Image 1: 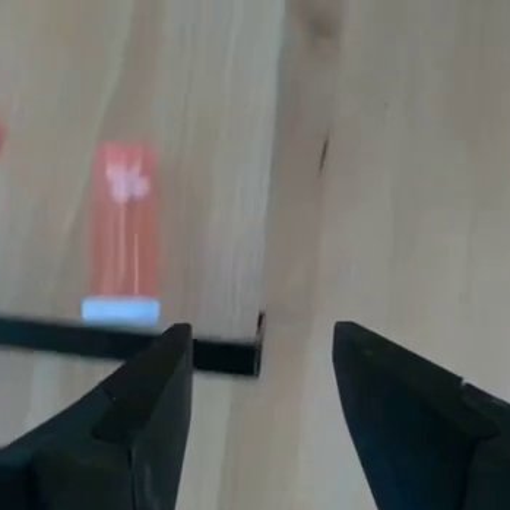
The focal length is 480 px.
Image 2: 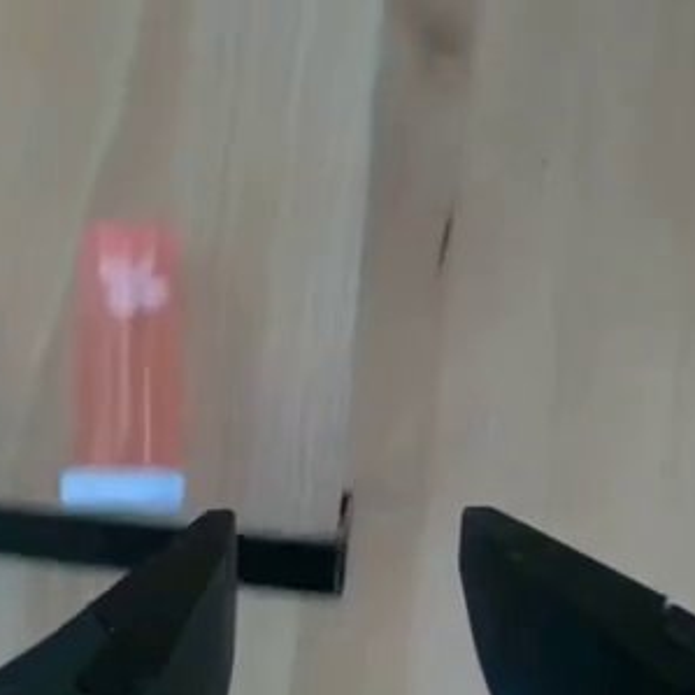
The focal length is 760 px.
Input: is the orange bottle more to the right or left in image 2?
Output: left
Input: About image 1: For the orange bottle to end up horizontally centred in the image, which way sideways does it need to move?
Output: right
